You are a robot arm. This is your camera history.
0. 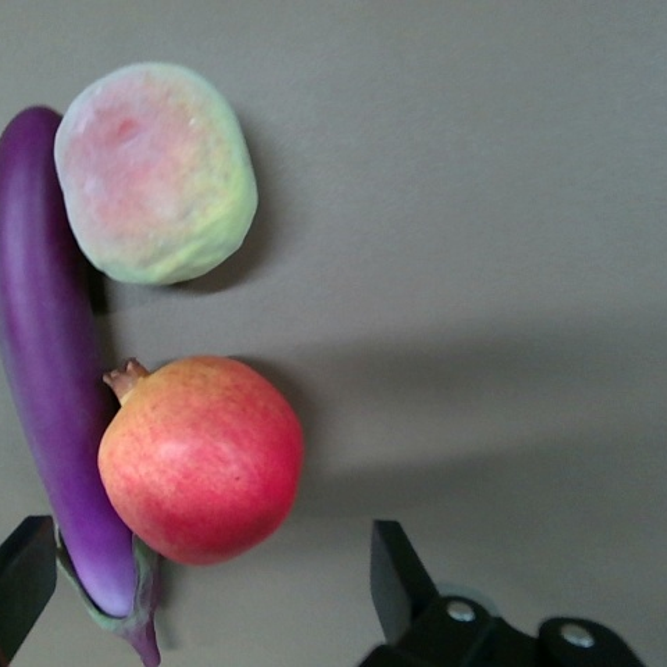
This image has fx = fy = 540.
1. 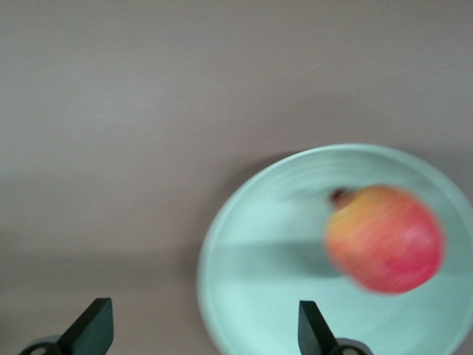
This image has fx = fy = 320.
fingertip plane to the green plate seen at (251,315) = 110 mm
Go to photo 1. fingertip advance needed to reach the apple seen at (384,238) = 46 mm
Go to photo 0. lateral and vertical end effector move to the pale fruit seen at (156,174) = 20 mm to the left, 109 mm up
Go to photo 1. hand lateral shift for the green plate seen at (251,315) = 31 mm to the right
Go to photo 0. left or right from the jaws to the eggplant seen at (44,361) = left
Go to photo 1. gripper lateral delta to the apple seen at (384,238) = 113 mm to the right
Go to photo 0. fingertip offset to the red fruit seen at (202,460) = 6 mm to the left, 16 mm up, 19 mm forward
